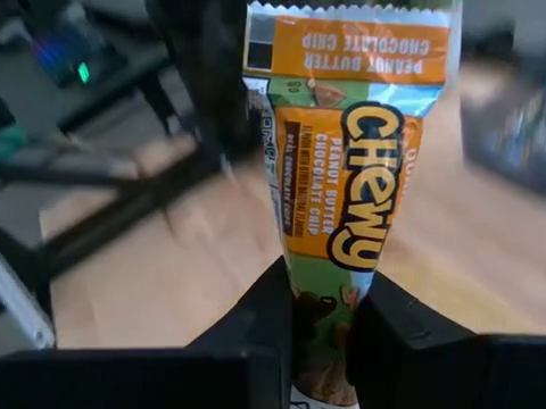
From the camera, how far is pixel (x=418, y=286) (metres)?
0.371 m
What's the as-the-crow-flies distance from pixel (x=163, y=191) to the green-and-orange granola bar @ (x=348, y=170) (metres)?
0.543 m
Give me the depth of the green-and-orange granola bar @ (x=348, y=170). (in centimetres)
6.7 cm
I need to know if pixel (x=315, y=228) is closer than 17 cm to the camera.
yes
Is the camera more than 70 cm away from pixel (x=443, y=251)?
no
